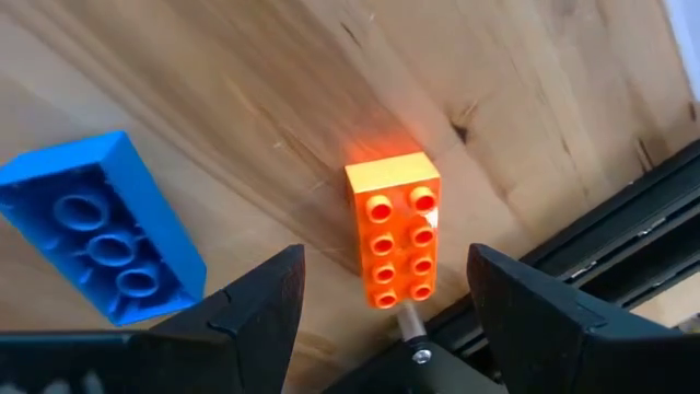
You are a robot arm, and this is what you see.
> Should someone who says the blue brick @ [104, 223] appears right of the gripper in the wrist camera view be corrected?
Yes.
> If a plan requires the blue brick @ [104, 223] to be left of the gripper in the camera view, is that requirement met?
Yes.
